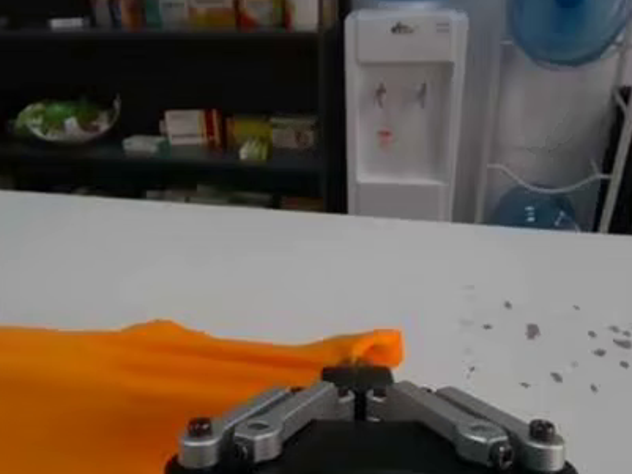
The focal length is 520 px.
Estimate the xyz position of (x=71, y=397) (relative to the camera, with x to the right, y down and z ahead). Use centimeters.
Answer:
(-13.6, 8.9, 28.7)

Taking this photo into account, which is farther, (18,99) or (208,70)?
(18,99)

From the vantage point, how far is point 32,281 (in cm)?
42.8

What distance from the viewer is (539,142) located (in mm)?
1635

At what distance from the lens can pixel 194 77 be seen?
1.795 metres

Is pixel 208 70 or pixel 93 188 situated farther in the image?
pixel 93 188

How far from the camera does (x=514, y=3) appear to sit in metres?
1.190

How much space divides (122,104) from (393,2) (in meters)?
1.084

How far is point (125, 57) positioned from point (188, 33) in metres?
0.424

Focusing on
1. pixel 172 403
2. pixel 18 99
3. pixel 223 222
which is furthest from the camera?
pixel 18 99

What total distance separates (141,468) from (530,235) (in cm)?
36.1

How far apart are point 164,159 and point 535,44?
1.130 metres

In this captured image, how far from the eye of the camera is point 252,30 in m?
1.463

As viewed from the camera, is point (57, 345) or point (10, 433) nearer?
point (10, 433)

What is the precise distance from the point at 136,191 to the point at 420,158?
46.27 inches

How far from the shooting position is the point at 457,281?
0.397 metres

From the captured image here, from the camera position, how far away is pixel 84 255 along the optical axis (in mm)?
462

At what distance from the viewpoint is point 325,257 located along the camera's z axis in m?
0.438

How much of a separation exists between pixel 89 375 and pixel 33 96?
201.7cm

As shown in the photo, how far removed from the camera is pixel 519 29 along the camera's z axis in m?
1.196

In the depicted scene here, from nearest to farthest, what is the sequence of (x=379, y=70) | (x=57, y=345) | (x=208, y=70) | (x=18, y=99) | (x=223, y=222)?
(x=57, y=345), (x=223, y=222), (x=379, y=70), (x=208, y=70), (x=18, y=99)

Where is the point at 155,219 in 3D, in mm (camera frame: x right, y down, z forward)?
(-160, -17, 520)

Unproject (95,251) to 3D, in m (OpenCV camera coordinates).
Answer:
(-0.199, 0.013, 0.469)
